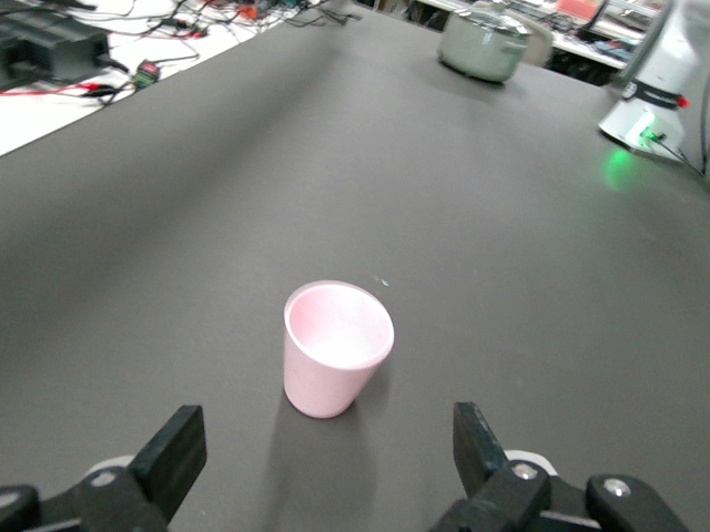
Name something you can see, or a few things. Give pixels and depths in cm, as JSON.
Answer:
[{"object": "cup", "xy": [336, 346], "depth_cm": 34.2}]

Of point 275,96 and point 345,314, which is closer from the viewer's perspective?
point 345,314

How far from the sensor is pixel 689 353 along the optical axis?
1.685 feet

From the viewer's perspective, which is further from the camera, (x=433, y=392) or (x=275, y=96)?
(x=275, y=96)

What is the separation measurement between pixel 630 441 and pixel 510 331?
144 millimetres

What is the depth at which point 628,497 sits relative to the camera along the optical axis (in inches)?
3.65

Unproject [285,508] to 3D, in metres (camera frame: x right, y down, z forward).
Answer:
(-0.047, 0.154, 0.276)

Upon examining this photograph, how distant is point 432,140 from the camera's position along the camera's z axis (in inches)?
32.12

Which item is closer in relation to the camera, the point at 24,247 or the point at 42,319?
the point at 42,319

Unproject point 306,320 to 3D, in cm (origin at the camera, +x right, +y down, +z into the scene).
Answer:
(-3.9, 3.8, 32.4)

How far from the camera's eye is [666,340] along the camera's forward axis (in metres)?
0.521

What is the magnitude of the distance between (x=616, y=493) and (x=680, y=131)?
131.6cm

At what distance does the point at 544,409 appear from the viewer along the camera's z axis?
1.286 ft

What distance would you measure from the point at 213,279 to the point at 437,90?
2.875 ft

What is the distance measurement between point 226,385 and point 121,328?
0.326 feet

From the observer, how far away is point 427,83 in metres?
1.093

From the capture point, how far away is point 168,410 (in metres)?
0.304

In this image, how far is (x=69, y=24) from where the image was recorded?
0.643m
